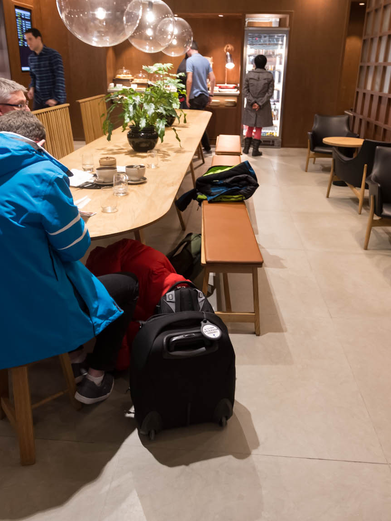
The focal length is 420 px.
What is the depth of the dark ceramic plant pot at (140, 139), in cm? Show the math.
Edge pixels: (126, 137), (158, 137)
True span ≈ 23.1 cm
Span in the image = 158 − 126 = 32 px
Depth = focal length × true span / span in the image = 420 × 23.1 / 32 = 303.2 cm
